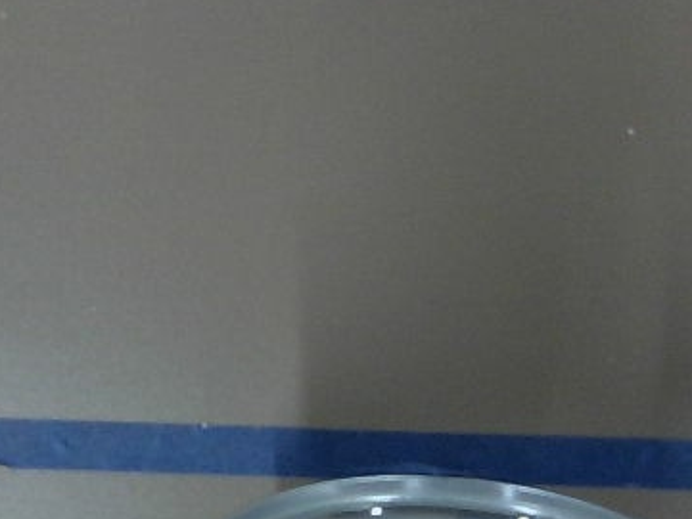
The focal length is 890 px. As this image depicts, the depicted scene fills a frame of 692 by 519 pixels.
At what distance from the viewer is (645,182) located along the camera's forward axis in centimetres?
16.3

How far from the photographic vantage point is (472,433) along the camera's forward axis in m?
0.168

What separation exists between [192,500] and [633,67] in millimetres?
116

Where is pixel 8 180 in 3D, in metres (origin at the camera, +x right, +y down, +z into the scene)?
(-0.063, -0.015, 0.168)

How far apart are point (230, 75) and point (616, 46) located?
0.229 feet

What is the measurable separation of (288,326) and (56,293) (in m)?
0.044

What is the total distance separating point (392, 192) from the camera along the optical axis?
0.542ft

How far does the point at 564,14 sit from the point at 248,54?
5.7 cm

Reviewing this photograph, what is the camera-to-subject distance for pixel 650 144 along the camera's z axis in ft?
0.534

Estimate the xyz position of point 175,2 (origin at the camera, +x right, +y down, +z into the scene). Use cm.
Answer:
(-3.1, -4.6, 16.4)

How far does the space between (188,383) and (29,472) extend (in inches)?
1.43

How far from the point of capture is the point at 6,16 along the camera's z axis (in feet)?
0.544

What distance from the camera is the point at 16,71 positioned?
0.166 meters

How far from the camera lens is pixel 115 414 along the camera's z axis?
0.170 metres

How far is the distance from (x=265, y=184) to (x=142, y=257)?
2.7cm

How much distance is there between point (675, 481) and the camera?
167 mm

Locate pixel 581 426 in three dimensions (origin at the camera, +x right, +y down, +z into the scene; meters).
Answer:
(0.045, 0.032, 0.167)

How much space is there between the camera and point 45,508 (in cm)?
17.2
